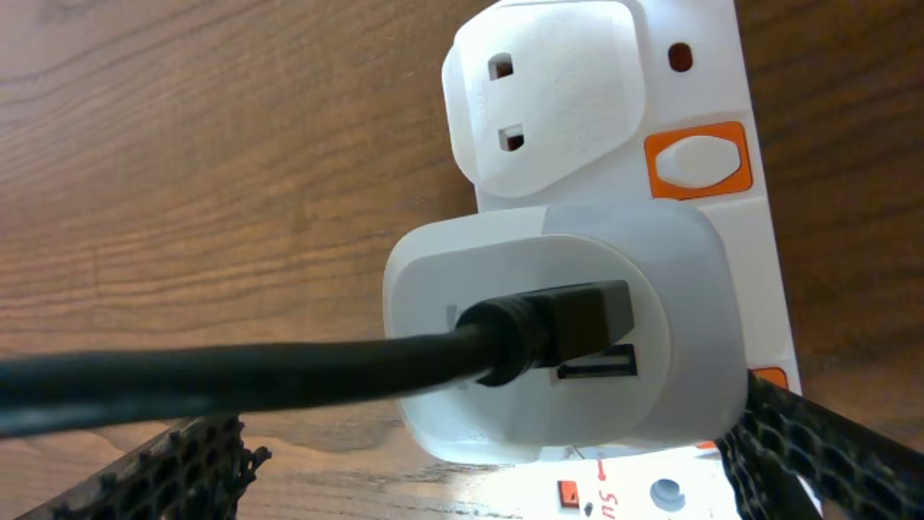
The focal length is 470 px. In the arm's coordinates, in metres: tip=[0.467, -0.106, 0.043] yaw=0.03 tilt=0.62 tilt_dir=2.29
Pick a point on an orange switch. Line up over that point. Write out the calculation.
Orange switch: at (569, 499)
Spot straight below the gripper: (456, 430)
Gap right in the image ≈ 0.016 m
Gap up in the image ≈ -0.024 m
Image right, in the arm's axes = (cos(yaw), sin(yaw)) = (cos(0.03), sin(0.03)) = (1.000, 0.030)
Image up, in the arm's axes = (-sin(yaw), cos(yaw)) = (-0.030, 1.000)
Move = gap right × image right + gap up × image up = 0.016 × (1.000, 0.030) + (-0.024) × (-0.030, 1.000) = (0.017, -0.024) m
Target = tip + move = (0.467, -0.106) + (0.017, -0.024) = (0.484, -0.130) m
Distance to move = √(0.017² + (-0.024)²) = 0.029 m
Lined up before the move (within 0.02 m)? 0.029 ≥ 0.02, so no
